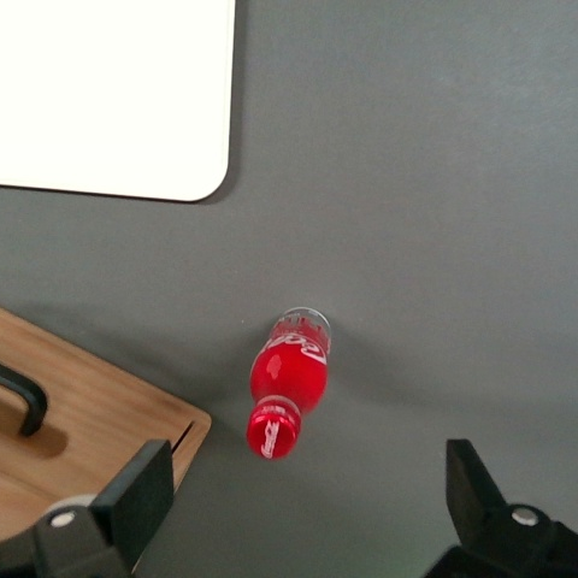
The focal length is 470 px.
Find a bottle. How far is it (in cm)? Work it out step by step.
Location: (288, 376)
Edge pixels: (253, 365), (320, 399)
Apparent size = √((320 - 253)² + (399 - 365)²) = 75 px
Real size ≈ 5.1 cm
Distance from the camera = focal length · real size / apparent size = 470 · 5.1 / 75 = 32.0 cm
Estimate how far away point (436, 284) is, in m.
0.41
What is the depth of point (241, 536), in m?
0.46
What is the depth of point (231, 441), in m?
0.44
